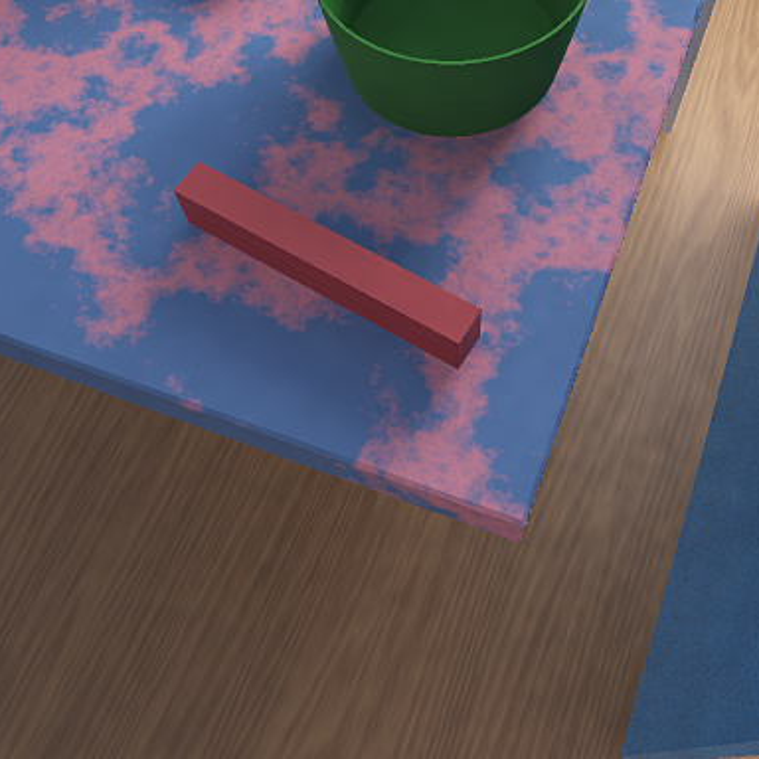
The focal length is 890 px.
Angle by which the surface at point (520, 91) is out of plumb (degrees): 11 degrees
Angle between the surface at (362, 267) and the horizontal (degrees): 0 degrees
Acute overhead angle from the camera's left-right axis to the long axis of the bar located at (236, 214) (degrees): 33 degrees
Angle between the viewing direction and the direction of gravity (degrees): 24 degrees
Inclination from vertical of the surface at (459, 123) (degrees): 11 degrees
